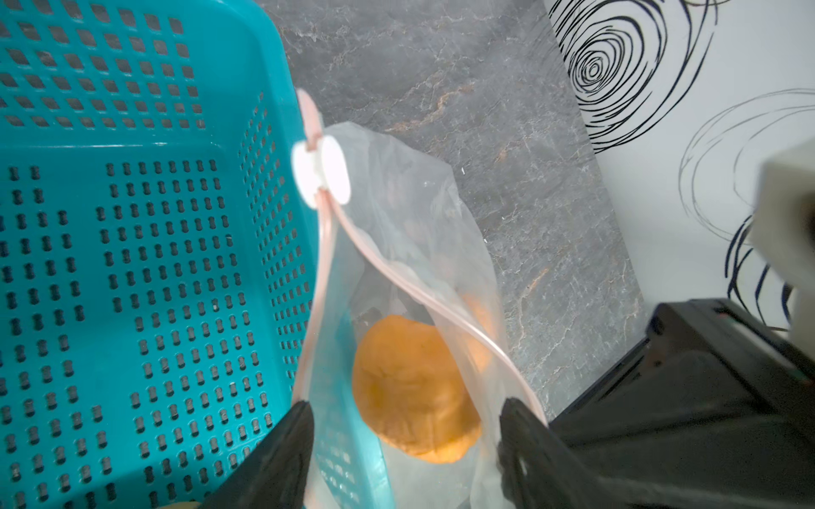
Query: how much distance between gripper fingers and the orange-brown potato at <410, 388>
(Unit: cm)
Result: approximately 3.0 centimetres
